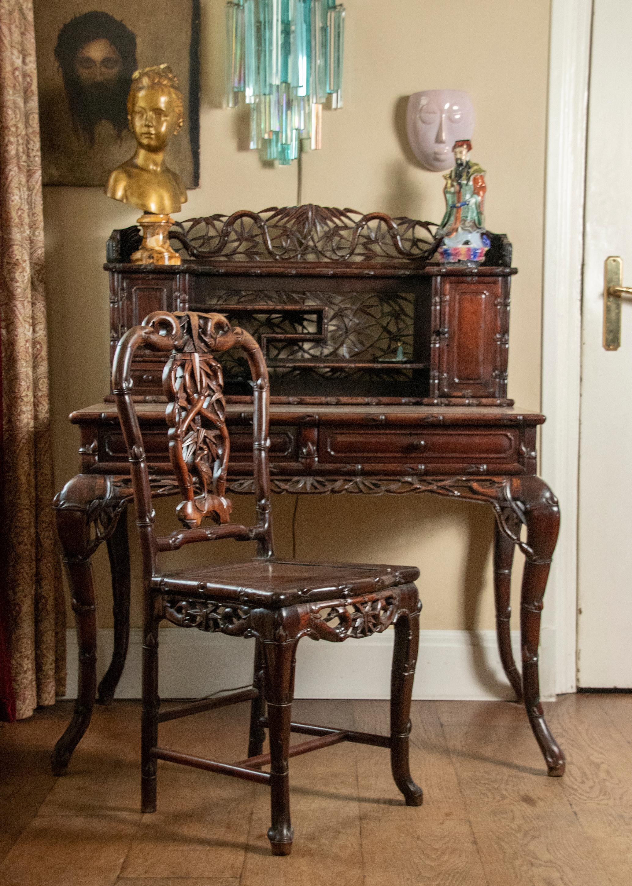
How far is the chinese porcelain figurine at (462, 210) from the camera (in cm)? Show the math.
Edge pixels: (457, 140), (467, 265)
Real span ≈ 34.2 cm
Apparent span = √((467 − 457)² + (265 − 140)²) = 125 px
Focal length ≈ 880 px
Depth = focal length × real span ÷ apparent span = 880 × 34.2 ÷ 125 = 240.8 cm
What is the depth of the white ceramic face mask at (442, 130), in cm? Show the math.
Edge pixels: (440, 89), (440, 171)
Real span ≈ 23.2 cm
Apparent span = 171 − 89 = 82 px
Depth = focal length × real span ÷ apparent span = 880 × 23.2 ÷ 82 = 249.0 cm
